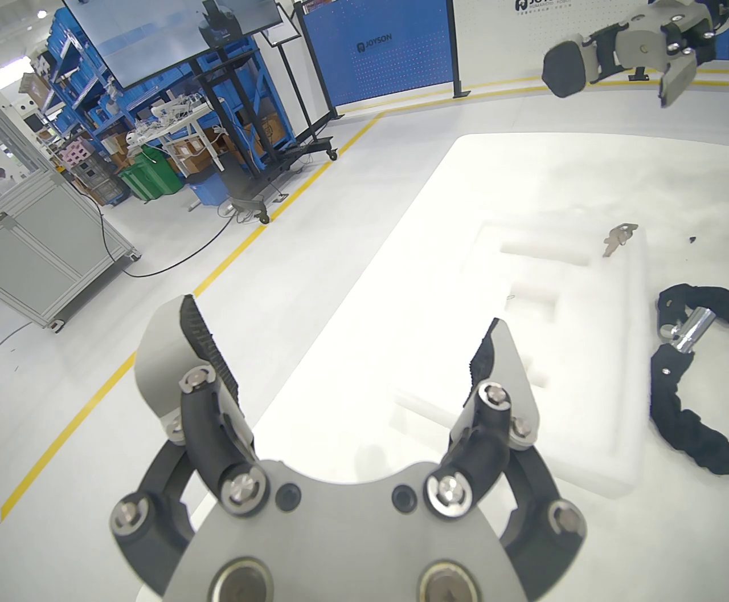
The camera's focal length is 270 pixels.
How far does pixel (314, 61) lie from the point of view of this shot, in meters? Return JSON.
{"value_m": 2.939}

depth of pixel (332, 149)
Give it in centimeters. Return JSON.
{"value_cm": 243.8}

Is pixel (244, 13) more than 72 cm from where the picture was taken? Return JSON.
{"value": true}

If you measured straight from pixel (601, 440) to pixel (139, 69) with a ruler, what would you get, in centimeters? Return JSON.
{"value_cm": 225.9}

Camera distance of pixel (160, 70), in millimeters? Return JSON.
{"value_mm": 1439}

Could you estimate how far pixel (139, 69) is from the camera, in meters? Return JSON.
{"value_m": 1.359}

